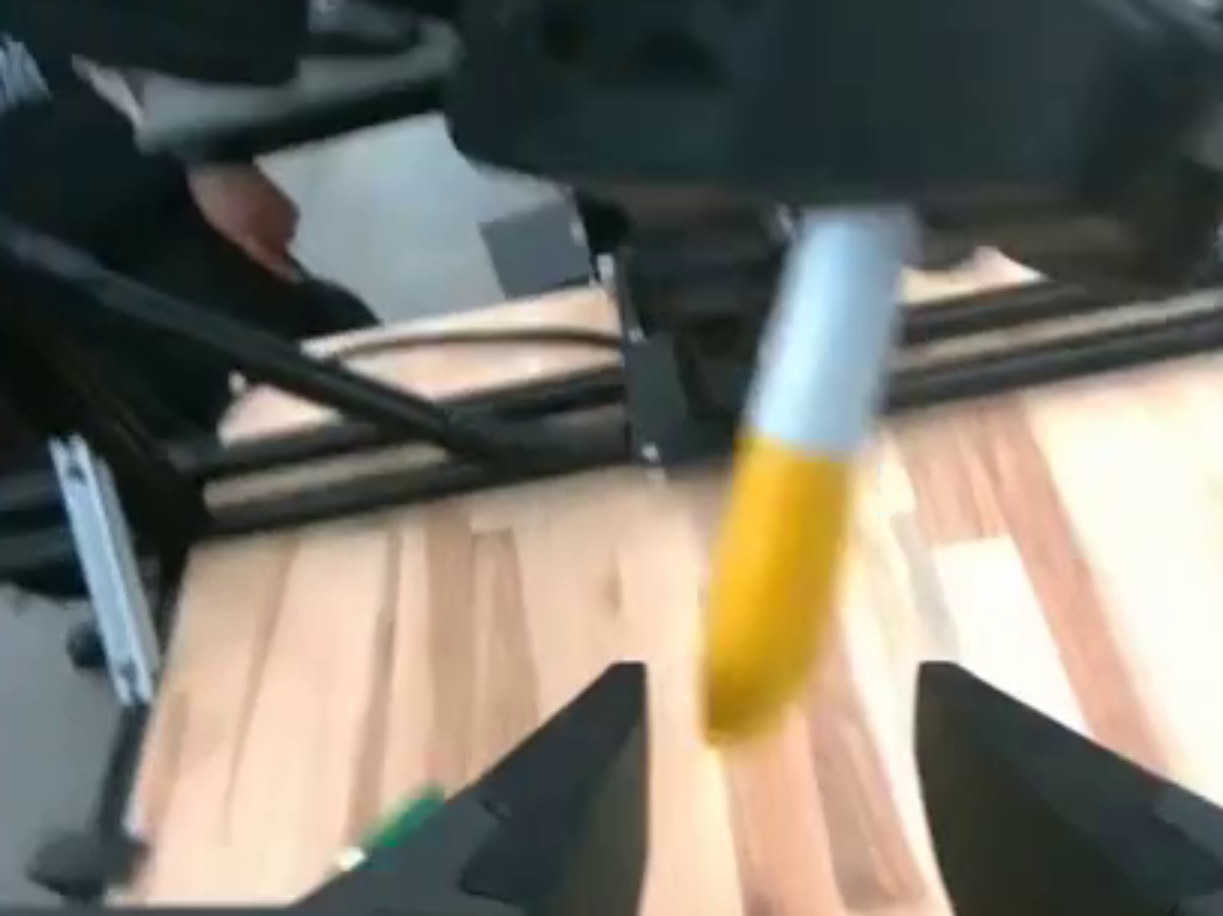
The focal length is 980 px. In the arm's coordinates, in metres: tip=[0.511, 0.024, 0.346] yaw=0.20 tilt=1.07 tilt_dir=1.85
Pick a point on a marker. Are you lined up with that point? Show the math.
Marker: at (836, 313)
Going straight down, the gripper lands at: (782, 690)
Offset right in the image ≈ 0.009 m
Offset up in the image ≈ 0.024 m
Image right, in the arm's axes = (cos(yaw), sin(yaw)) = (cos(0.20), sin(0.20)) = (0.980, 0.199)
Image up, in the arm's axes = (-sin(yaw), cos(yaw)) = (-0.199, 0.980)
Move = offset right · image right + offset up · image up = 0.009 · (0.980, 0.199) + 0.024 · (-0.199, 0.980) = (0.004, 0.025) m
Goal = tip + move = (0.511, 0.024) + (0.004, 0.025) = (0.515, 0.049) m
Length of the move = √(0.004² + 0.025²) = 0.025 m
Lined up (within 0.02 m)? 0.025 ≥ 0.02, so no
